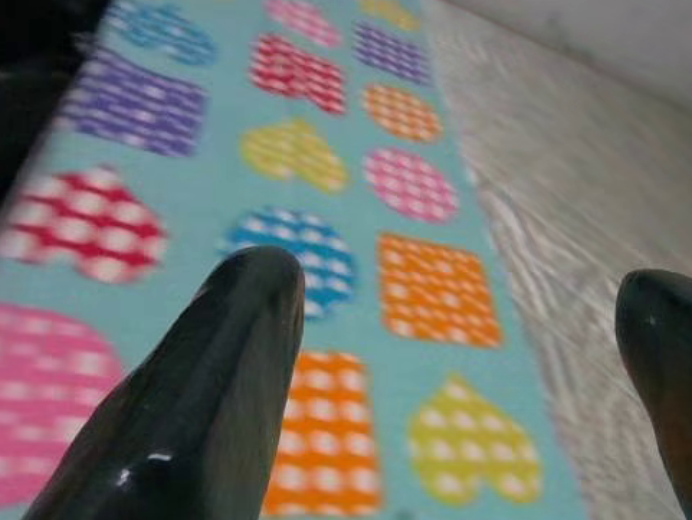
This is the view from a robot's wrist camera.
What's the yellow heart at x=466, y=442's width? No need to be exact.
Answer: 113 millimeters
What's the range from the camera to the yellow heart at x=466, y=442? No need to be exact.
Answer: 503 millimeters
